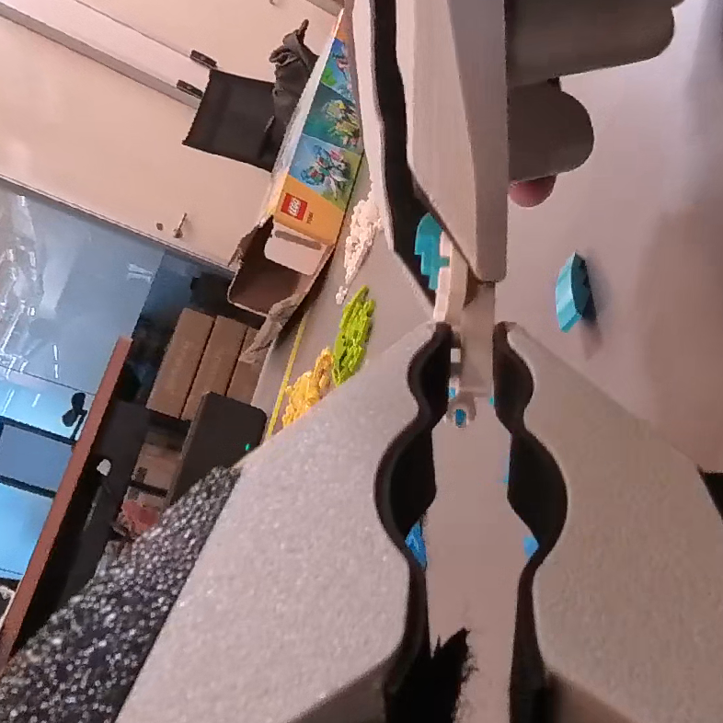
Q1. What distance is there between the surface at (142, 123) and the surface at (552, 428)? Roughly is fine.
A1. 16 feet.

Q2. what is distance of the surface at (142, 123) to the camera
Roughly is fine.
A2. 15 feet.

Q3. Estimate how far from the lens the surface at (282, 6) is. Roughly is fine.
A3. 17 feet.

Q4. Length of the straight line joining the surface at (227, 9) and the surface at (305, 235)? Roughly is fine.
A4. 16 feet.

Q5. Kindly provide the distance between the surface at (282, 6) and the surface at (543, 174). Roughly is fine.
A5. 18 feet.

